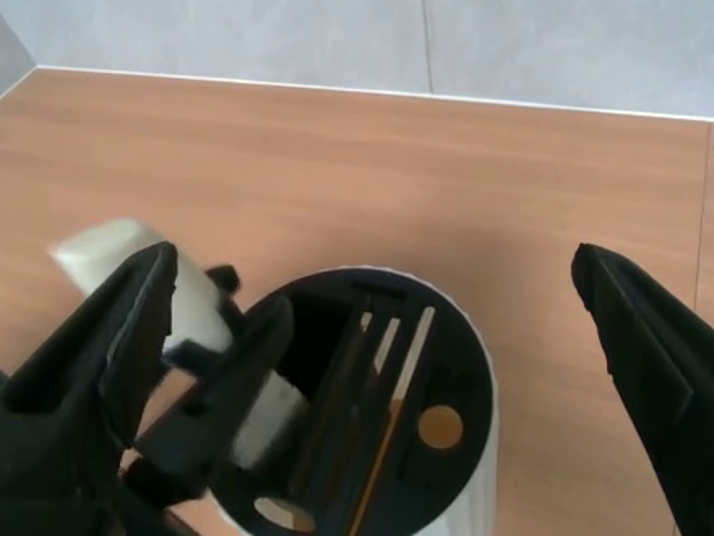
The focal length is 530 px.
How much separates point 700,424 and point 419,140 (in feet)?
2.123

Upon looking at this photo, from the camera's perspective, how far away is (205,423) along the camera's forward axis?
0.665ft

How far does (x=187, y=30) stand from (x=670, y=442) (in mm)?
833

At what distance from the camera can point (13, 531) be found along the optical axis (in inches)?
2.39

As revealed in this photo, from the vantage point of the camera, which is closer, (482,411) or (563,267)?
(482,411)

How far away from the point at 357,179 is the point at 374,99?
0.141 m

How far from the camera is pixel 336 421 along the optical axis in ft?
0.826

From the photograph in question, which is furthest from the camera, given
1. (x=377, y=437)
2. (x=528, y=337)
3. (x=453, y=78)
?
(x=453, y=78)

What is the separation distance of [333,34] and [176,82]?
0.336 m

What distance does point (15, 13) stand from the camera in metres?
0.890

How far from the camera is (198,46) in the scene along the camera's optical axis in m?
0.786

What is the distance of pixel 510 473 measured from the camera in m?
0.414

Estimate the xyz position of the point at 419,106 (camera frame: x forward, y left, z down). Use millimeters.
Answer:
(724, -83, -219)

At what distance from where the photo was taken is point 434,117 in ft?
2.309

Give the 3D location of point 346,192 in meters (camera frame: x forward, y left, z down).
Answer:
(0.666, 0.015, -0.094)

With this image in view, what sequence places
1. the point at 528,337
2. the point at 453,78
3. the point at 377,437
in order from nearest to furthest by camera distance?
the point at 377,437 < the point at 528,337 < the point at 453,78

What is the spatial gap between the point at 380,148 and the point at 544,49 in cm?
23.0

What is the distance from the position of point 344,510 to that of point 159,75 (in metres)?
0.844

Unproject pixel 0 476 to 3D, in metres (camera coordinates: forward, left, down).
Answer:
(0.069, 0.048, 0.028)

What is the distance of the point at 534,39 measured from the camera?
0.589 metres

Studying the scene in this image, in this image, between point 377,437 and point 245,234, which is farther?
point 245,234

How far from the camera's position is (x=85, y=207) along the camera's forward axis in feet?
2.447

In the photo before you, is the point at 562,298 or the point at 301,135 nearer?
the point at 562,298
